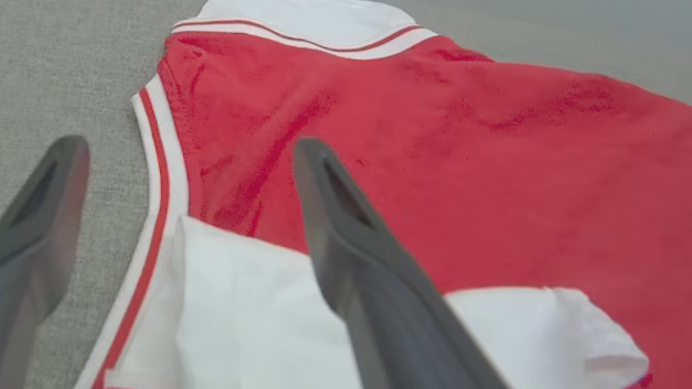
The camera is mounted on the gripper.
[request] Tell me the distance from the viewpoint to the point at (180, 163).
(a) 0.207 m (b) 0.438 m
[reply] (a)
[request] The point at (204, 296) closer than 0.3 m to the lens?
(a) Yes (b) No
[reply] (a)
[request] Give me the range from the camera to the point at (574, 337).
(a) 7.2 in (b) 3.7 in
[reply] (a)
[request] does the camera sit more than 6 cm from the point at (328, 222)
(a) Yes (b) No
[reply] (a)
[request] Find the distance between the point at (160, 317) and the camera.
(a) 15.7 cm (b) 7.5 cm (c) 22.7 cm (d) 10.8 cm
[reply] (a)
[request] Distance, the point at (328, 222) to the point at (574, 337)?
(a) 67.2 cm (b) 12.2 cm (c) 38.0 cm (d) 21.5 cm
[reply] (b)
